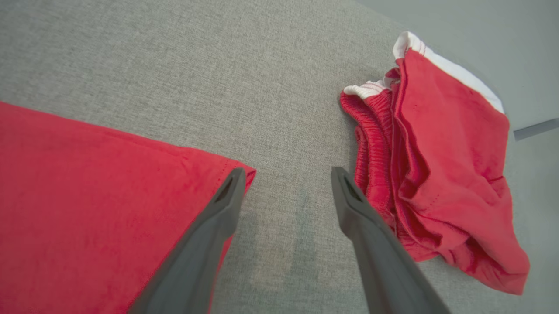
(1) How far away does the spot at pixel (502, 278) sit from the point where this was shot?
a: 44 centimeters
b: 25 centimeters
c: 77 centimeters
d: 14 centimeters
Solution: d
(2) From the spot at pixel (239, 155), how far is the spot at pixel (431, 114)?
a: 13 centimeters
b: 49 centimeters
c: 25 centimeters
Solution: a
(3) How far from the camera would you say the spot at pixel (440, 145) is?
a: 8 centimeters
b: 4 centimeters
c: 13 centimeters
d: 6 centimeters
Solution: c
(4) What's the front-to-back distance from the spot at pixel (422, 156) to the spot at pixel (431, 114), relative to the camera?
a: 4 centimeters
b: 1 centimeter
c: 2 centimeters
Solution: c
